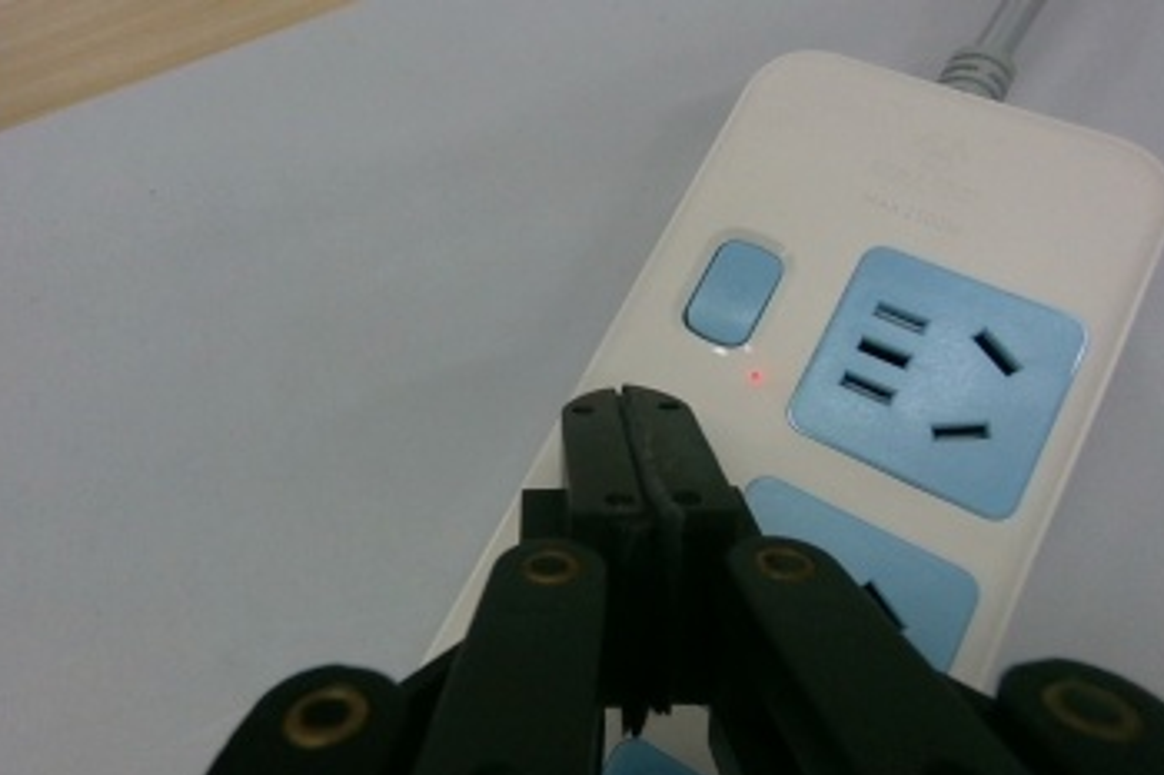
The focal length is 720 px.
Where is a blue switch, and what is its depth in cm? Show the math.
Location: (733, 287)
Edge pixels: (708, 340), (756, 245)
Size in the image = √((756 − 708)² + (340 − 245)²) = 106 px
Actual size ≈ 1.8 cm
Depth = focal length × actual size ÷ size in the image = 720 × 1.8 ÷ 106 = 12.2 cm
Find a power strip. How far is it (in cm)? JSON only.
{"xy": [889, 384], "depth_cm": 10.8}
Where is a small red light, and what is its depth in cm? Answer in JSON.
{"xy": [756, 377], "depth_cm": 11.2}
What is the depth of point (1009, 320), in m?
0.107
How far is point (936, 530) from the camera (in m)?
0.101
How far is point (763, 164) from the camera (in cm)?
12.3
